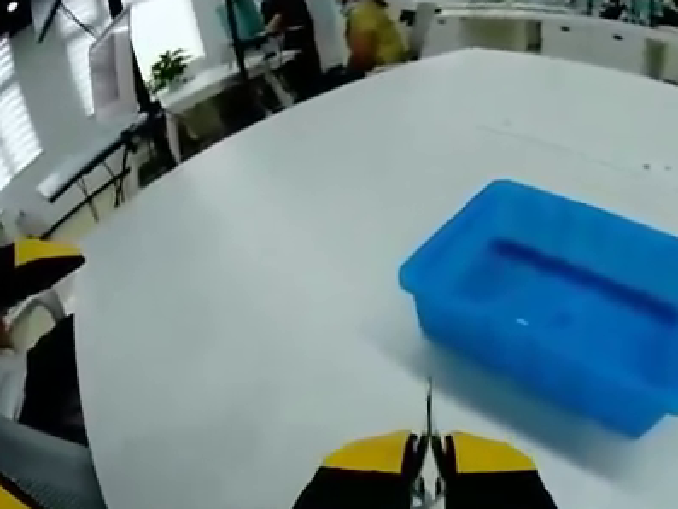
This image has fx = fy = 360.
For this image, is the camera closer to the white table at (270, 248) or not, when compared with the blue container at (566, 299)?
No
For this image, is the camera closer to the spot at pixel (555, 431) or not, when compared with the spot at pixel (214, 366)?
Yes
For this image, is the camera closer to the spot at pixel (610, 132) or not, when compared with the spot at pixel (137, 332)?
No
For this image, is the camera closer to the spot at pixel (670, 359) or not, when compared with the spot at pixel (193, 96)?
Yes
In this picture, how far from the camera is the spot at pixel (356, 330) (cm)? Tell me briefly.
The spot at pixel (356, 330) sits 24.2 cm from the camera.
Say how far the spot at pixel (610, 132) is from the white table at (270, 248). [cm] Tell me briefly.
From the spot at pixel (610, 132) to the white table at (270, 248) it is 46.0 cm.
